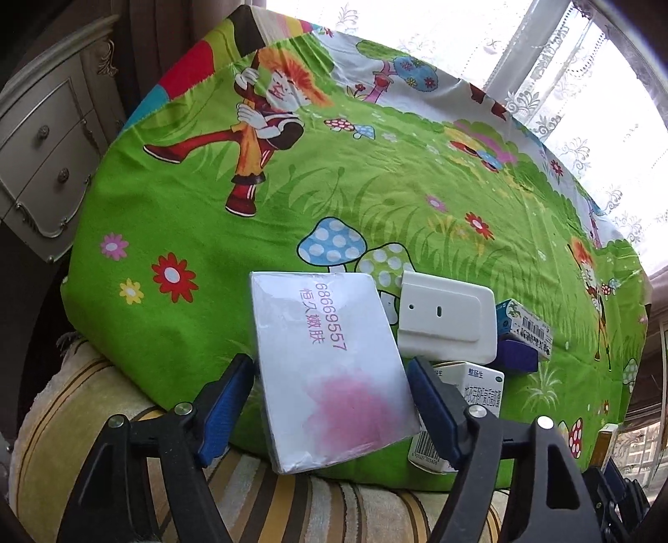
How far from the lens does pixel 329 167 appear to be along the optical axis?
0.753 feet

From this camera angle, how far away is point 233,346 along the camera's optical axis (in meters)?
0.151

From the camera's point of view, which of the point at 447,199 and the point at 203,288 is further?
the point at 447,199

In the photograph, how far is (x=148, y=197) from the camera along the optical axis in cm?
14.4

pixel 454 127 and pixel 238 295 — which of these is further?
pixel 454 127

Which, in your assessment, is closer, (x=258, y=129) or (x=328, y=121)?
(x=258, y=129)

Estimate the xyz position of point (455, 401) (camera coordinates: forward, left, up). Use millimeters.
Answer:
(77, -44, -40)

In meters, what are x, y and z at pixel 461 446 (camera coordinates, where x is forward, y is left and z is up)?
(0.060, -0.040, -0.048)

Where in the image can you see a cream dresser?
(41, 146)

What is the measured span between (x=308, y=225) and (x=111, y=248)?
0.489 feet

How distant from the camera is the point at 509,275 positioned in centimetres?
22.7

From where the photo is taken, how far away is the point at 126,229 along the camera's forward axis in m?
0.132

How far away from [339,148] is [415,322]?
0.646 feet

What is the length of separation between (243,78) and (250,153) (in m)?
0.106

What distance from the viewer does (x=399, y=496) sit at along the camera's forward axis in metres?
0.129

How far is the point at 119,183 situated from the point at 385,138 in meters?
0.288

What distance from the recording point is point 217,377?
0.141 metres

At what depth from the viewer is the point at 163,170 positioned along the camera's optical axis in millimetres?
155
